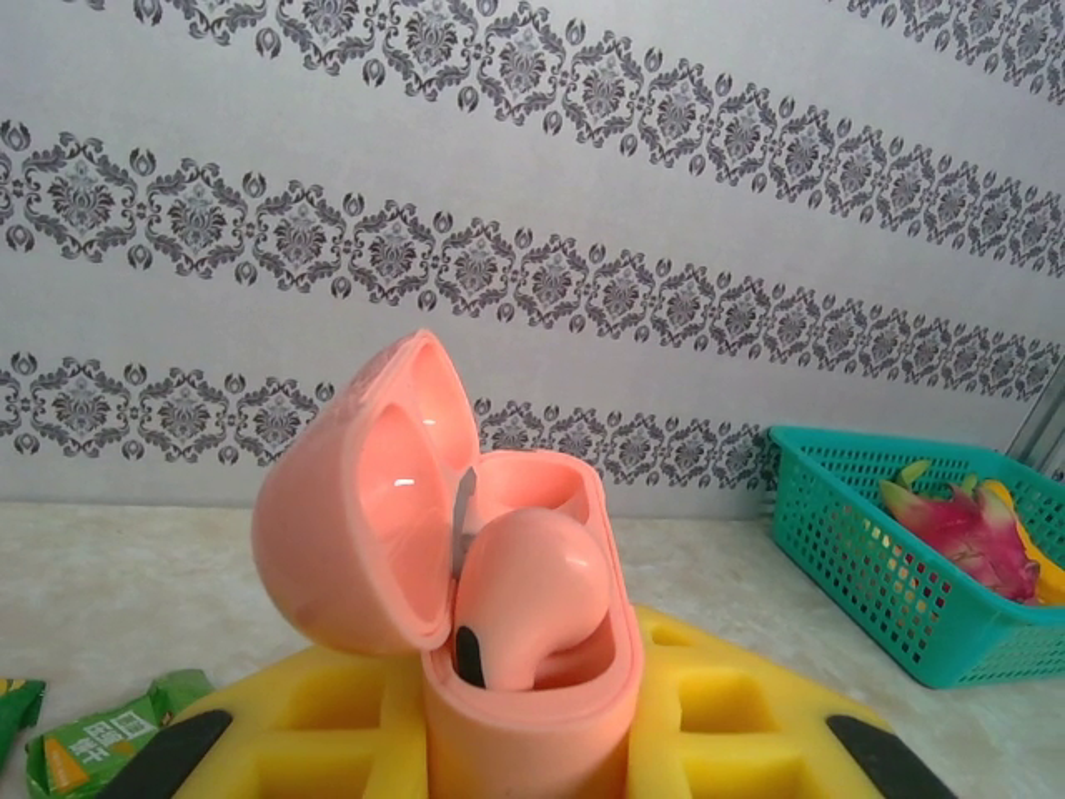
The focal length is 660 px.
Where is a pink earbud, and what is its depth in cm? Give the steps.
Position in the image: (534, 583)
Edge pixels: (456, 599), (608, 599)
Size in the image = 608 - 456 = 152 px
Actual size ≈ 1.5 cm
Distance = focal length × actual size / size in the image = 660 × 1.5 / 152 = 6.5 cm
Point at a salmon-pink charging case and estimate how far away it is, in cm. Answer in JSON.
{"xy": [353, 525], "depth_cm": 5.3}
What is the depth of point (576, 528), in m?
0.063
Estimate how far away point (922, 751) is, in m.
0.423
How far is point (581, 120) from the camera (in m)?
0.443
